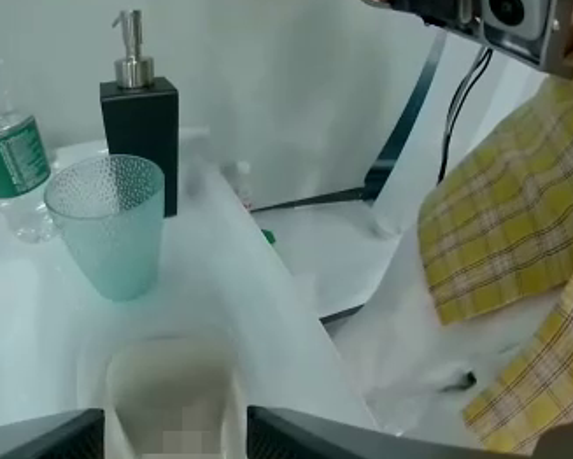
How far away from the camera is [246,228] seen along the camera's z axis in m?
0.27

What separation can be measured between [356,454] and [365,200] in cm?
108.7

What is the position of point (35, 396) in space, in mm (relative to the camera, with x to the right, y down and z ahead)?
(-161, 111, 99)

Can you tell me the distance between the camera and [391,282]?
0.41 metres

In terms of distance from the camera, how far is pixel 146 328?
0.17m

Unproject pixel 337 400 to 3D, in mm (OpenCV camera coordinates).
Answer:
(45, 120, 176)

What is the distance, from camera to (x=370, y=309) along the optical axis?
1.491 feet

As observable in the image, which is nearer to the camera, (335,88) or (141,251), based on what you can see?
(141,251)

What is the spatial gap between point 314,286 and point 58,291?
0.65 m

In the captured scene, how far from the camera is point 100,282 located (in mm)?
156

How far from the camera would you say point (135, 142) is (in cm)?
19.5

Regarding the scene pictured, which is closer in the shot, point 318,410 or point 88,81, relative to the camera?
point 318,410

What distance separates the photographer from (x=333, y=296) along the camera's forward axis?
746mm

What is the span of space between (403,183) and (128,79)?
0.92 m

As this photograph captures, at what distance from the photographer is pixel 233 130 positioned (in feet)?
1.89

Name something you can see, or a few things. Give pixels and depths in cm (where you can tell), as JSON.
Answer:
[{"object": "black pump dispenser", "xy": [142, 137], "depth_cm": 19.7}, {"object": "teal glass", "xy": [107, 221]}]

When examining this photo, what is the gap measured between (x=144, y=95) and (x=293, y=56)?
46.6cm
